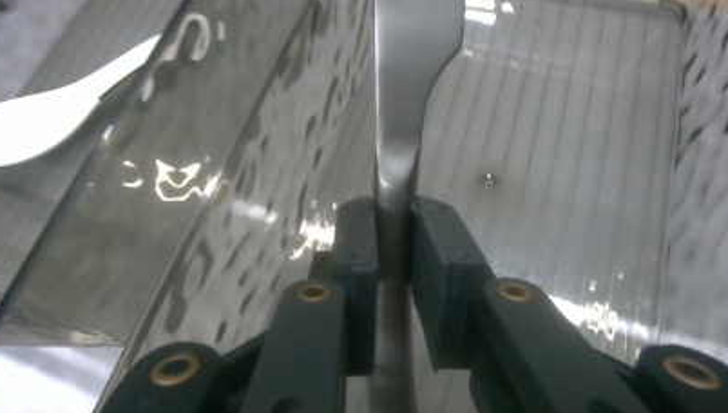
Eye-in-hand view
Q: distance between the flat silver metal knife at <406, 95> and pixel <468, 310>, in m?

Approx. 0.046 meters.

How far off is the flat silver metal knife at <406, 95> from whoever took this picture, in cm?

Approx. 8.5 centimeters.

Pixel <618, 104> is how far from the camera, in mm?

Approx. 188 millimeters.

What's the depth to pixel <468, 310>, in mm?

Approx. 72 millimeters.

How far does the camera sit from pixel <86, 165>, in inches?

Approx. 4.5 inches.

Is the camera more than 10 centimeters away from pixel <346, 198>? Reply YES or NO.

YES.

